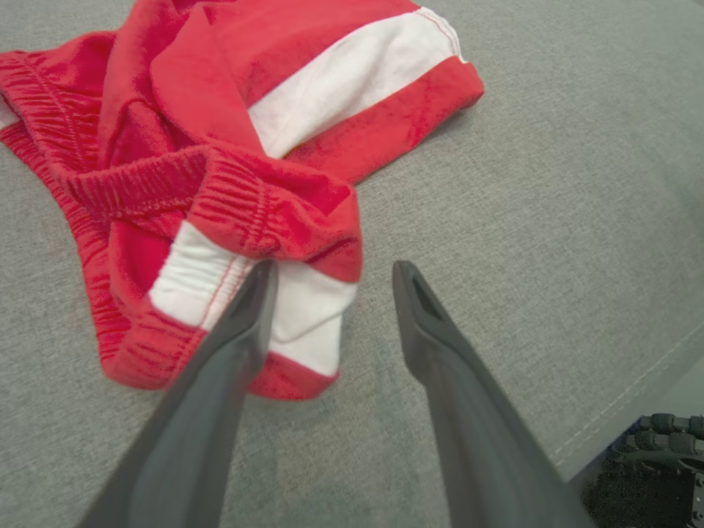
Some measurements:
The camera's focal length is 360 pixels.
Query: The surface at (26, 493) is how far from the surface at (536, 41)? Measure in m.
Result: Close to 0.373m.
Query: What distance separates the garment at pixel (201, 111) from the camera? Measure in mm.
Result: Maybe 118mm.
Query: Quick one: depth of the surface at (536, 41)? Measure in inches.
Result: The camera is 10.2in from the surface at (536, 41).
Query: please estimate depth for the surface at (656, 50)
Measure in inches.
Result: About 11.3in from the camera.
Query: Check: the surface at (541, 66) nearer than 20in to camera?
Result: yes
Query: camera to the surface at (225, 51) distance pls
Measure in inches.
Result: About 5.7in.
